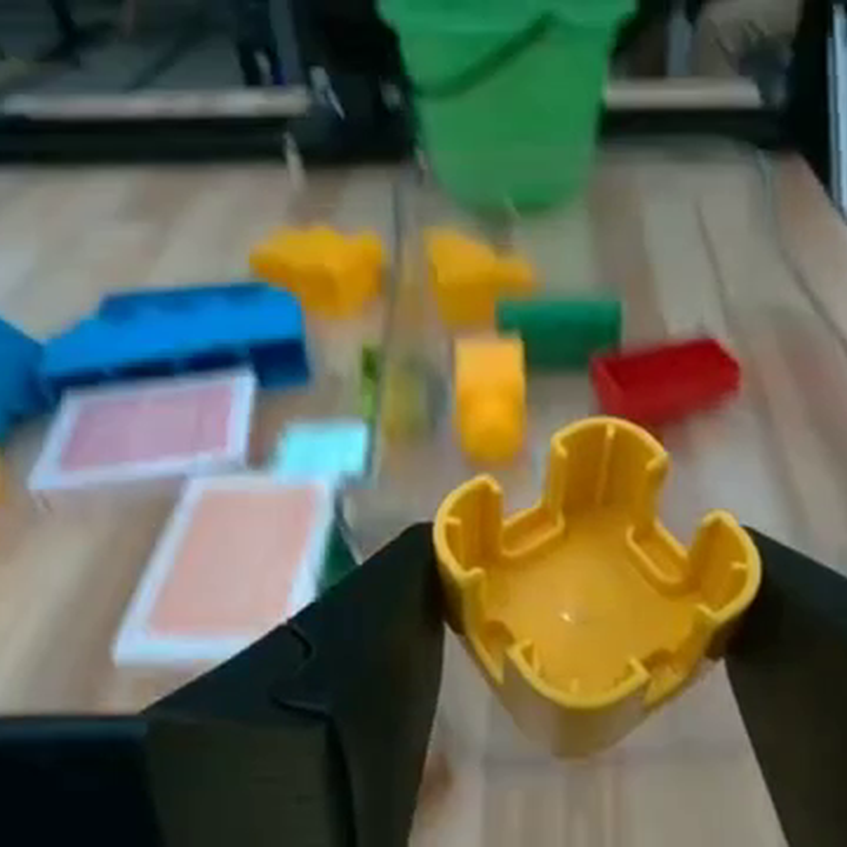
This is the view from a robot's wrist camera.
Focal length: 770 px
Q1. In a copy of this image mirrored left-to-right, is the pink-backed paper card at (234, 565) to the left or right of the green brick at (568, 328)?
A1. right

Q2. In which direction, rightward or leftward from the camera, would a sideways sweep of the pink-backed paper card at (234, 565) bring it into contact with the green brick at (568, 328)?
A2. rightward

